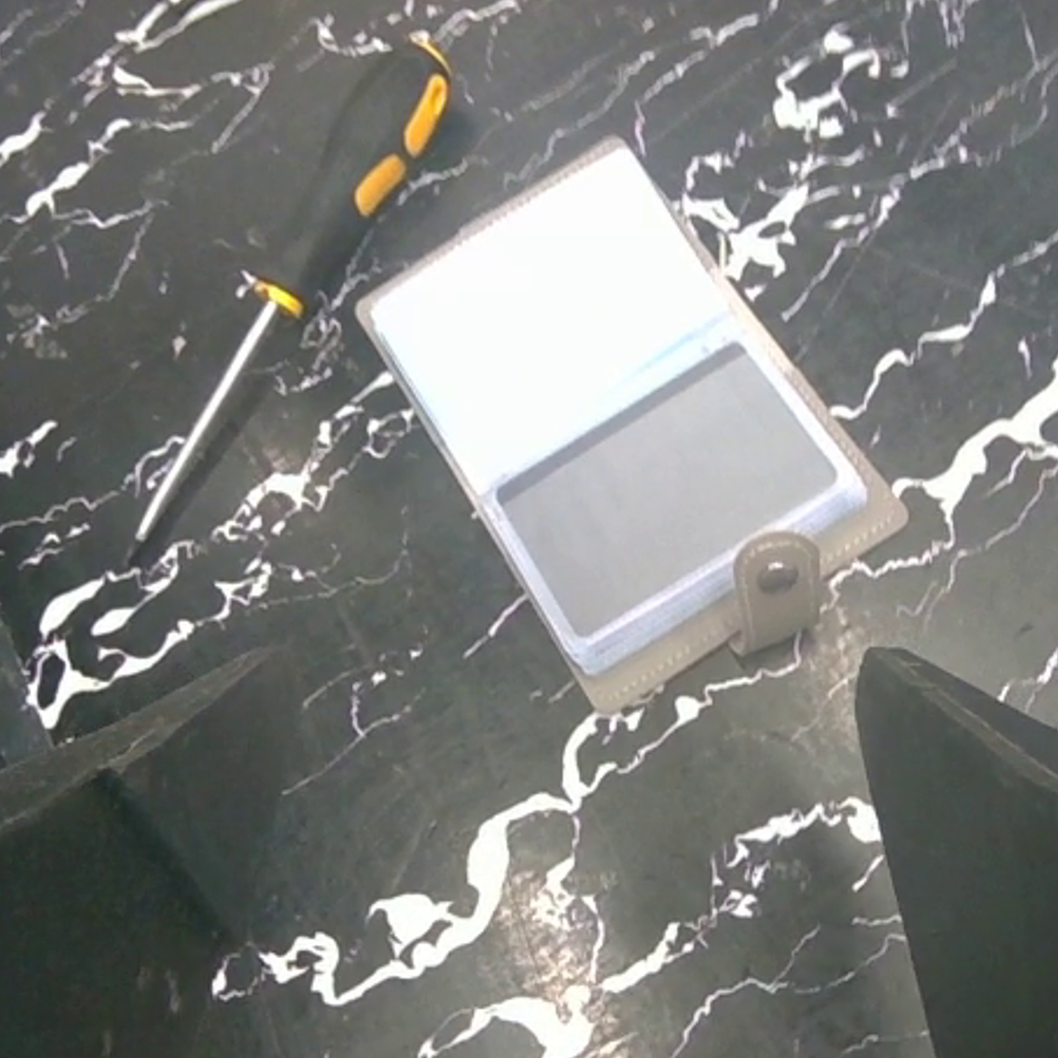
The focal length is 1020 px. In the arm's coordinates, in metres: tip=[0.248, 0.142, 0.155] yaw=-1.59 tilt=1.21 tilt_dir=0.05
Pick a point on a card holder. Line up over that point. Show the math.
Card holder: at (671, 486)
Where the gripper would land: (670, 770)
Error right in the image ≈ 0.005 m
Error up in the image ≈ 0.077 m
Image right, in the arm's axes = (cos(yaw), sin(yaw)) = (cos(-1.59), sin(-1.59)) = (-0.019, -1.000)
Image up, in the arm's axes = (-sin(yaw), cos(yaw)) = (1.000, -0.019)
Move = error right × image right + error up × image up = 0.005 × (-0.019, -1.000) + 0.077 × (1.000, -0.019) = (0.077, -0.006) m
Target = tip + move = (0.248, 0.142) + (0.077, -0.006) = (0.325, 0.136) m
Distance to move = √(0.077² + (-0.006)²) = 0.077 m
Lined up to begin with (within 0.02 m)? 0.077 ≥ 0.02, so no
